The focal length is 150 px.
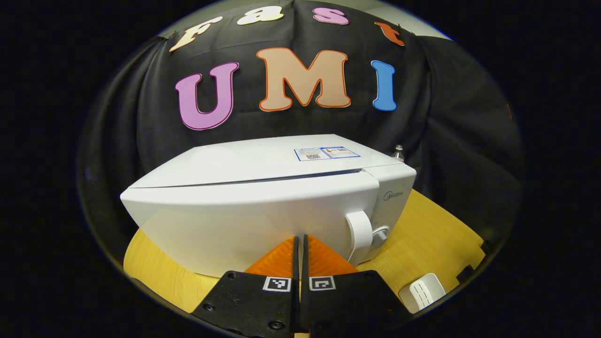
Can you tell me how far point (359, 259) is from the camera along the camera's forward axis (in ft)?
0.453

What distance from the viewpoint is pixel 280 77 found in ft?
1.376

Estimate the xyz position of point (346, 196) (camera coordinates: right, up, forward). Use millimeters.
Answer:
(39, -23, 122)

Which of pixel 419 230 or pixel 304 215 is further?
pixel 419 230

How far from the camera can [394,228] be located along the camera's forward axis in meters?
0.315

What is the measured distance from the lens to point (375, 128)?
571 mm

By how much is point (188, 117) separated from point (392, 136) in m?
0.879

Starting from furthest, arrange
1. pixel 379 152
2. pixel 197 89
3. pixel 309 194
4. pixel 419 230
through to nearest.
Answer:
pixel 197 89, pixel 419 230, pixel 379 152, pixel 309 194

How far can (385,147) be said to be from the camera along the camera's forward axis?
23.42 inches

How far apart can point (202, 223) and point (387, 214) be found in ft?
0.677

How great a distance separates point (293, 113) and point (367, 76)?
379 mm

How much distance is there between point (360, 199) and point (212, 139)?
0.556 m

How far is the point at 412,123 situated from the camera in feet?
1.891

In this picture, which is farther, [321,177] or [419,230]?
[419,230]

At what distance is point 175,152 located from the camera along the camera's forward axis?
1.542 feet

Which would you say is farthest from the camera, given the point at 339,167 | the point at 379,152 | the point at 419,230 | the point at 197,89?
the point at 197,89

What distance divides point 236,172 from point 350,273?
5.64 inches

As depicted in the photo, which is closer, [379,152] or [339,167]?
[339,167]

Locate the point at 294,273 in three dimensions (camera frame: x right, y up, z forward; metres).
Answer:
(-0.004, -0.073, 0.076)

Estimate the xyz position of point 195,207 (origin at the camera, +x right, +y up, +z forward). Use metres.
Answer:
(-0.090, -0.034, 0.102)

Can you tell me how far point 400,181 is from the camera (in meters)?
0.140

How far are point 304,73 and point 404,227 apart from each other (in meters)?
0.639

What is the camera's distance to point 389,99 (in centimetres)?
51.5
